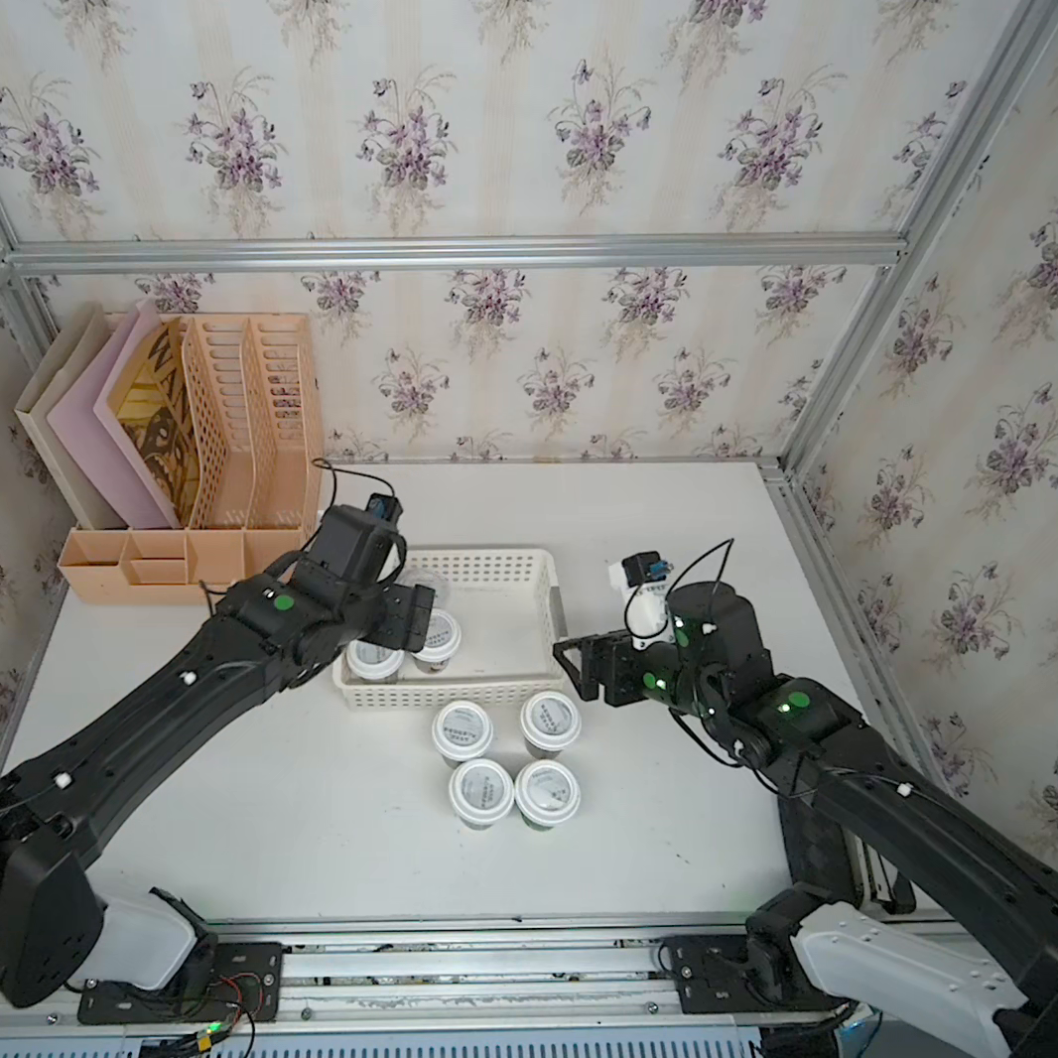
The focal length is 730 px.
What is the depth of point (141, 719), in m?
0.471
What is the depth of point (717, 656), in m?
0.603
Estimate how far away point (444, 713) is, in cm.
86.3
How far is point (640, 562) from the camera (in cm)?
70.5
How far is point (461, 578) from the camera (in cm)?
104.6
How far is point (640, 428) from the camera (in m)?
1.255
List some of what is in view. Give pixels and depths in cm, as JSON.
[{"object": "pink folder", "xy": [111, 462], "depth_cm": 93.5}, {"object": "yellow black patterned book", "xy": [170, 457], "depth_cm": 103.3}, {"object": "beige folder", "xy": [82, 494], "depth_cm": 96.3}]
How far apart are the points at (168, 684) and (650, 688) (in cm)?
43.7
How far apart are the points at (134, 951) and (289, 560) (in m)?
0.325
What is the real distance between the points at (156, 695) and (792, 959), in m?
0.595
